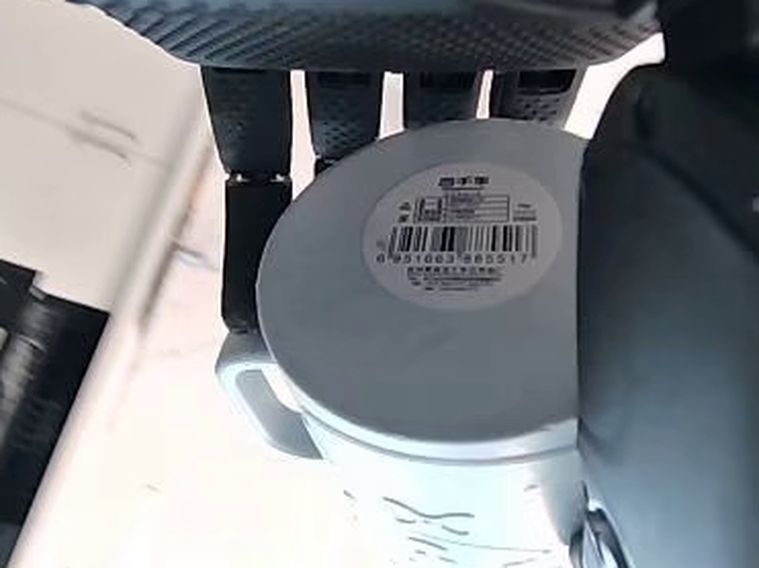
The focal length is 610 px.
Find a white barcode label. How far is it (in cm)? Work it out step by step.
Pixel: (463, 238)
Opposite edges: (365, 235), (561, 235)
Size in pixels = 561 - 365 = 196 px
Real size ~ 2.9 cm
Distance from the camera = focal length * real size / size in pixels = 610 * 2.9 / 196 = 9.0 cm
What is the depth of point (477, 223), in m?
0.090
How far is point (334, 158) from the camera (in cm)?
13.4
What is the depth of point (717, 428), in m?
0.048
